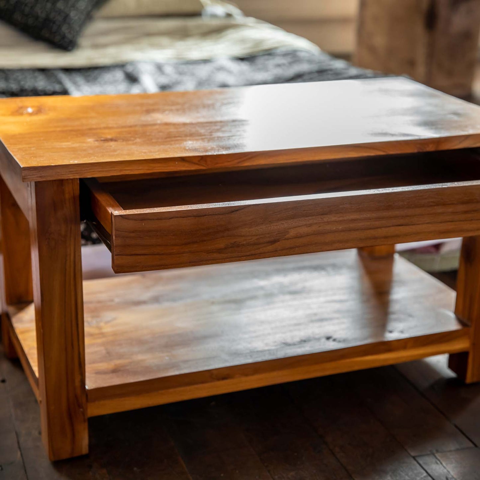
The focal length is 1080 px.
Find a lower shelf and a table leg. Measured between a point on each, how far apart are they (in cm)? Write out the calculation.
Lower shelf: at (253, 327), depth ≈ 187.9 cm
Table leg: at (59, 317), depth ≈ 161.0 cm
Difference in the image plane ≈ 29.7 cm
Depth difference = 187.9 - 161.0 = 26.9 cm
Distance = √(difference in the image plane² + depth difference²) = √(29.7² + 26.9²) = 40.1 cm
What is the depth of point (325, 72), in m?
2.404
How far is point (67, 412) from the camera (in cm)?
165.6
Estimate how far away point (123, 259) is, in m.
1.489
